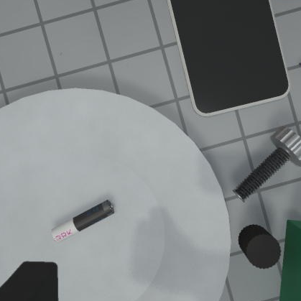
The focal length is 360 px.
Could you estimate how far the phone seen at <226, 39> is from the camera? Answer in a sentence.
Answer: Measured from the camera, the phone seen at <226, 39> is 24.6 centimetres away.
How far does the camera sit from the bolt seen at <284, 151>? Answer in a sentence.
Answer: The image puts the bolt seen at <284, 151> at a depth of 23.6 centimetres.
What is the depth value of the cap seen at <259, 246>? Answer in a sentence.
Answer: The cap seen at <259, 246> is at a depth of 23.0 centimetres.
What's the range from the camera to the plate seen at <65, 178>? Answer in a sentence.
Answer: In camera coordinates, the plate seen at <65, 178> has a depth of 25.9 centimetres.
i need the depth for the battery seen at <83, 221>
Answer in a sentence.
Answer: In this image, the depth of the battery seen at <83, 221> is roughly 24.8 centimetres.
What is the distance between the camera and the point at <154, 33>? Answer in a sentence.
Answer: The point at <154, 33> is at a depth of 25.7 centimetres.
